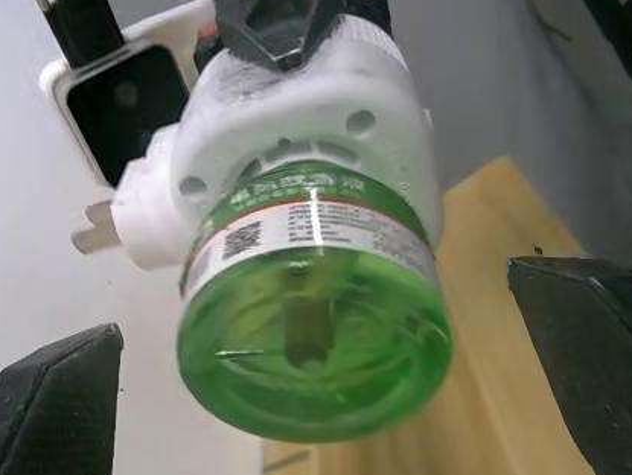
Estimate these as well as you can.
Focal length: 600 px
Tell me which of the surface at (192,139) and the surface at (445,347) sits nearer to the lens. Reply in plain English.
The closer one is the surface at (445,347).
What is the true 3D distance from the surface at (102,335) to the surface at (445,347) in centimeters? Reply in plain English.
I'd say 5.8 cm.
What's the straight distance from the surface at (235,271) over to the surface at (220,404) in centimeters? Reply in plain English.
Estimated: 2.9 cm.
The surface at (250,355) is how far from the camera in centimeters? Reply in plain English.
10.2 cm.
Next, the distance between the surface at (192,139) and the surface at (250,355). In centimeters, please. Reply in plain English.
About 5.2 cm, straight-line.
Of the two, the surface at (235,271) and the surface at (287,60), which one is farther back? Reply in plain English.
The surface at (287,60), I'd say.
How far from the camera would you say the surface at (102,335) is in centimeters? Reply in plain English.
9.4 cm or so.
